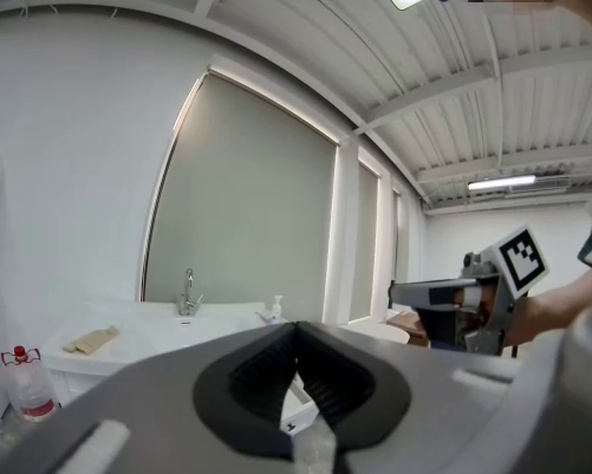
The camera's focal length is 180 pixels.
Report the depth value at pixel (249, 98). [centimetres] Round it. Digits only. 128
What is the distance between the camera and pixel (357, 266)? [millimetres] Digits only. 2123
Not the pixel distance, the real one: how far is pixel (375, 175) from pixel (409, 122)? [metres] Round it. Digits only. 0.92
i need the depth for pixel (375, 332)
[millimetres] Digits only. 1515
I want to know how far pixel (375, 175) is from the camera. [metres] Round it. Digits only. 2.57
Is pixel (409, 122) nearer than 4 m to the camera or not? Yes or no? Yes
